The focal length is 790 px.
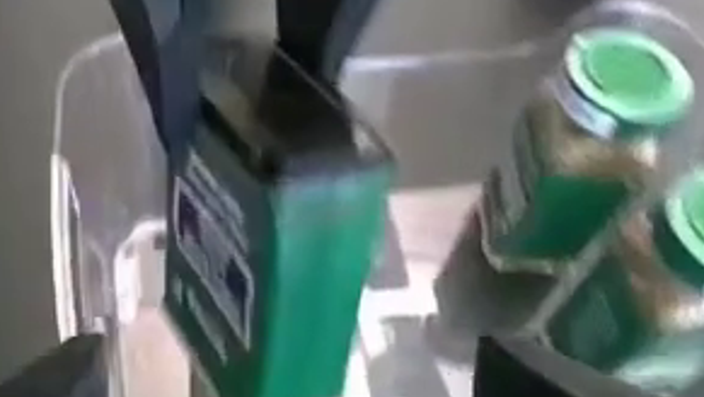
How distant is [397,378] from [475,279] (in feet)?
0.224

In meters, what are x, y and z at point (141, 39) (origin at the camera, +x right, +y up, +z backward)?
(-0.040, 0.030, -0.148)

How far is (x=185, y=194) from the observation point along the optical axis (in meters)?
0.193

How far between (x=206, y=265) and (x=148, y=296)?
0.577ft

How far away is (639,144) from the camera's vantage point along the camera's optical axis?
1.007 feet

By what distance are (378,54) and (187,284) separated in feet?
0.953

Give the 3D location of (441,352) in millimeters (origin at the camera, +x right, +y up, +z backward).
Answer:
(39, -71, -369)

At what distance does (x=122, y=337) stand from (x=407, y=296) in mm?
136

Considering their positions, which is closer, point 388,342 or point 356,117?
point 356,117

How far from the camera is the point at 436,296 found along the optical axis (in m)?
0.386

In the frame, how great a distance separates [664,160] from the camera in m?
0.346

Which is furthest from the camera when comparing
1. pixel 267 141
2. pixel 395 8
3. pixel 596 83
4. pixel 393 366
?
pixel 395 8

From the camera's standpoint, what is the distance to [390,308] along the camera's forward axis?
379 millimetres

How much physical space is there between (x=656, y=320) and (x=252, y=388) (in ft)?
0.513

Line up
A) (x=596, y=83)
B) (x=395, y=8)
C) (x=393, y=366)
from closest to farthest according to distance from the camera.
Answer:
(x=596, y=83), (x=393, y=366), (x=395, y=8)

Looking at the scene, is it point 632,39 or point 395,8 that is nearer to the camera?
point 632,39

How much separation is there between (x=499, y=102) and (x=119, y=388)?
0.265 metres

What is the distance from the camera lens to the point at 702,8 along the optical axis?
0.534 meters

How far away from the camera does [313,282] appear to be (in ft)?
0.573

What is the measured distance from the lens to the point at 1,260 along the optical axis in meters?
0.356

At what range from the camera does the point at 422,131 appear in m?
0.444

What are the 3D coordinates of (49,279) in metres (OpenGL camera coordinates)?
(-0.143, -0.038, -0.355)

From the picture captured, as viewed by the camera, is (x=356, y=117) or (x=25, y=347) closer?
(x=356, y=117)
